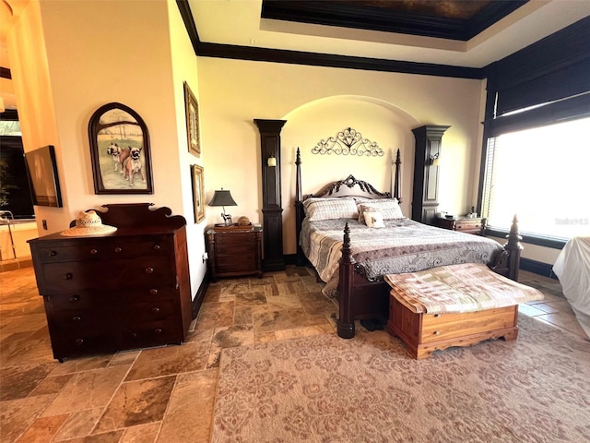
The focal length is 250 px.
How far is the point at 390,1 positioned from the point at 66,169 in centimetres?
398

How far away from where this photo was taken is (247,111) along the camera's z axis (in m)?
3.71

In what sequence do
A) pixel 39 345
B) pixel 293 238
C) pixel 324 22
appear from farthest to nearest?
pixel 293 238 → pixel 324 22 → pixel 39 345

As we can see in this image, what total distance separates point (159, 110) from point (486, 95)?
505 cm

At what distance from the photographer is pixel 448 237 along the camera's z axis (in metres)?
2.79

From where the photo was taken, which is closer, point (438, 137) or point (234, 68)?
point (234, 68)

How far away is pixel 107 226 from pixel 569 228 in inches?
212

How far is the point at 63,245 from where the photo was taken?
6.16 feet

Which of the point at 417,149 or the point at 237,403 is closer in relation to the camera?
the point at 237,403

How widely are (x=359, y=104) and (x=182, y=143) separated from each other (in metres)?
3.01

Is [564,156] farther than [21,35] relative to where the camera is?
Yes

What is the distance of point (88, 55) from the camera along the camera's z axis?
6.88ft

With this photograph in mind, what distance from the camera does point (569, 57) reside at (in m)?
3.25

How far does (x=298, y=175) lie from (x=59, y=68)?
2.85 m

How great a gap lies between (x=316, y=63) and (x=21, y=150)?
648 centimetres

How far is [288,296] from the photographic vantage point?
3.11 m

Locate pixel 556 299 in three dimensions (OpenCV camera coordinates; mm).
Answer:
(3003, 895, 2930)

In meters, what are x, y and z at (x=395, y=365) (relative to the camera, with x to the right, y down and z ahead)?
(0.76, 1.09, 1.93)

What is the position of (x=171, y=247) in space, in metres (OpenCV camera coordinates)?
(-0.99, 0.21, 2.04)

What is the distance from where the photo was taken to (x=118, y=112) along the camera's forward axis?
2186 mm

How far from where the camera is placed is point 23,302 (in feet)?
9.96

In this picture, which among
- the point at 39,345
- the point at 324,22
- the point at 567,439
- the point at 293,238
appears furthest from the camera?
the point at 293,238

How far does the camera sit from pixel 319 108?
13.5 ft
